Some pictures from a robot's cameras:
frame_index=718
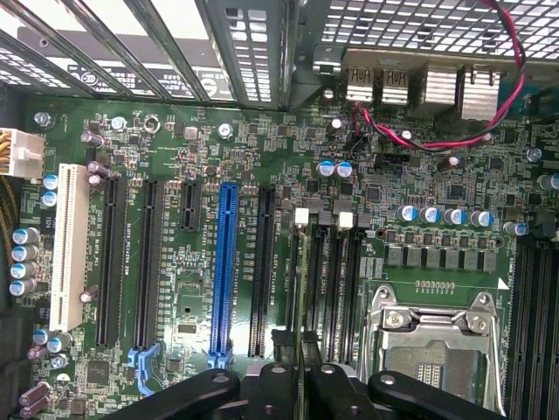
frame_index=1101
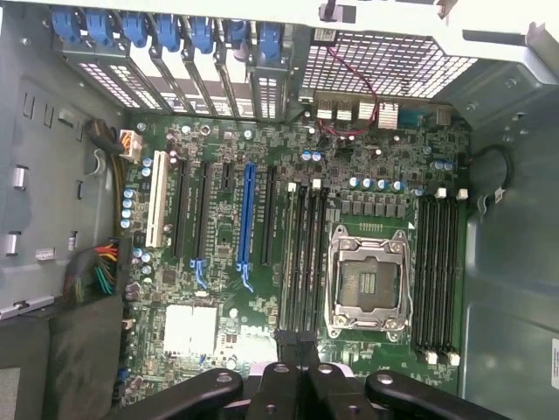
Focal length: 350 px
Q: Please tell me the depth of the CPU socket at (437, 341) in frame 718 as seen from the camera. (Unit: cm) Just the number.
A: 18.5
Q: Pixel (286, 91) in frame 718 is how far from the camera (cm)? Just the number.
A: 16.0
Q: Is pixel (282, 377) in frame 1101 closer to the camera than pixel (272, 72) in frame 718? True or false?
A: true
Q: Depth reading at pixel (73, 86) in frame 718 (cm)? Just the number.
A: 17.3
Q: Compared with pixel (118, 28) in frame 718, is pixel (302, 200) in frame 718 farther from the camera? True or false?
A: true
